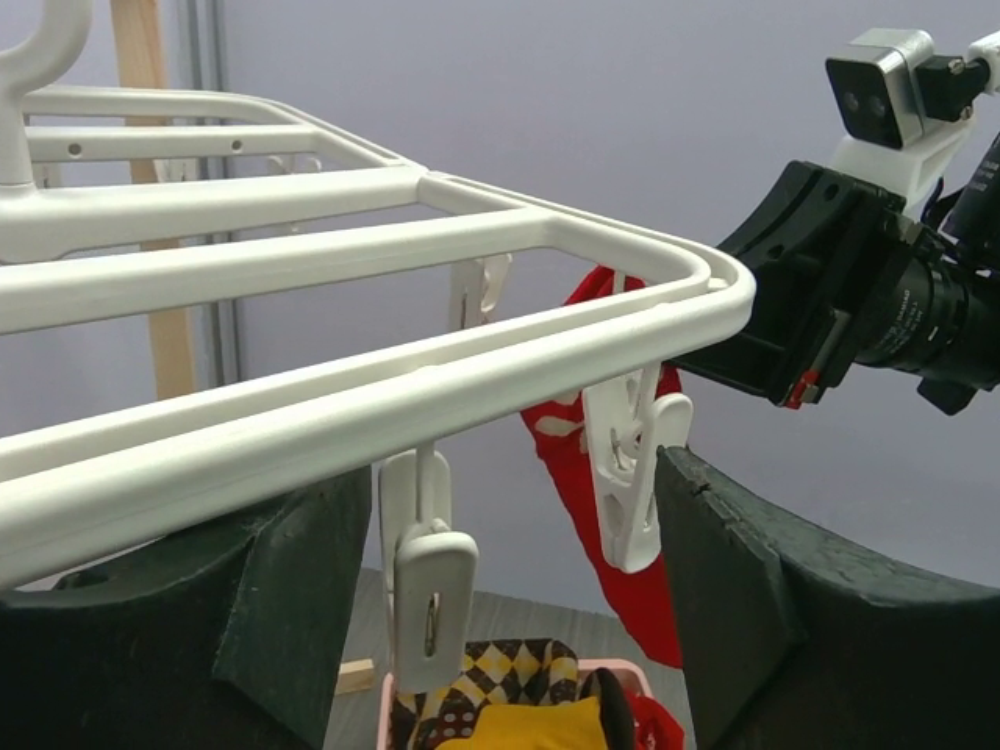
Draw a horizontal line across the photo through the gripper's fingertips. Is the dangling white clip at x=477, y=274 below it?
no

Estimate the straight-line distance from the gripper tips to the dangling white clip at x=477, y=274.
10.8 centimeters

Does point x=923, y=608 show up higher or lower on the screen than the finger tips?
lower

